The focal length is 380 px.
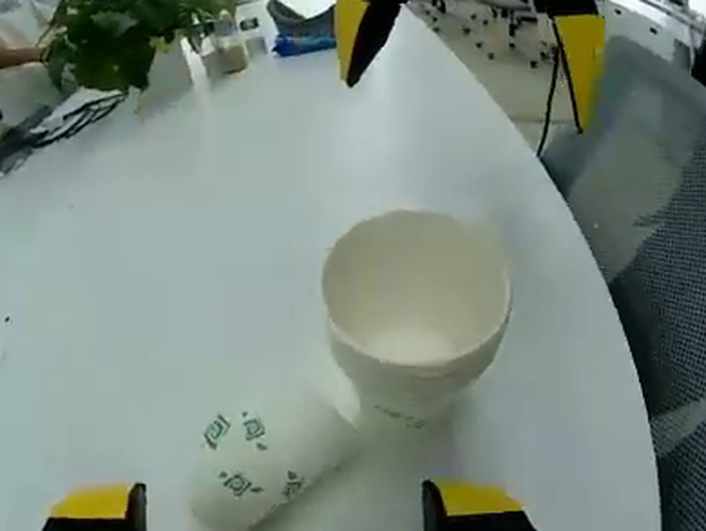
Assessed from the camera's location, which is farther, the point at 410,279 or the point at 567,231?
the point at 567,231

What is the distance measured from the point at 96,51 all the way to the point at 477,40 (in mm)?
3549

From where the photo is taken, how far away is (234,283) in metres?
0.296

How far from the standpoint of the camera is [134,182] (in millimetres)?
440

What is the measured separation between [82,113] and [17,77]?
685mm

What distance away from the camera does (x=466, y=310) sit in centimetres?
15.7

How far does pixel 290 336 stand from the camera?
0.847ft

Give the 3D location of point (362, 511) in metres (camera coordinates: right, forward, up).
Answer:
(0.011, 0.176, -0.131)

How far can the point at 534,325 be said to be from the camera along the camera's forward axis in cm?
24.7

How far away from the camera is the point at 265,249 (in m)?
0.319

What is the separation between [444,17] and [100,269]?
473.5cm

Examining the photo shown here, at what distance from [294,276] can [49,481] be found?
254 mm

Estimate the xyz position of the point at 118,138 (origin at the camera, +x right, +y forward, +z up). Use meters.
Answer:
(-0.405, 0.568, 0.242)

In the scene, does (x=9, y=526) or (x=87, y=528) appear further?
(x=9, y=526)

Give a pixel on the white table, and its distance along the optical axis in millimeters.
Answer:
(127, 238), 358 millimeters

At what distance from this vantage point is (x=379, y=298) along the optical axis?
0.547 ft

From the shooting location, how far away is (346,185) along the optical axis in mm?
367
